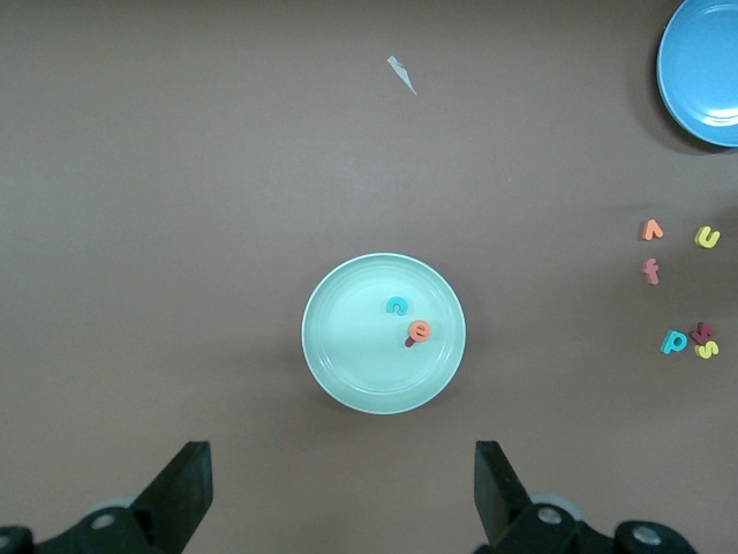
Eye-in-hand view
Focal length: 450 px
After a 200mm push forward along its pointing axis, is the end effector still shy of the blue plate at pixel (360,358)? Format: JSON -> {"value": true}
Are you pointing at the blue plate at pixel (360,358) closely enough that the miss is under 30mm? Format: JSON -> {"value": false}
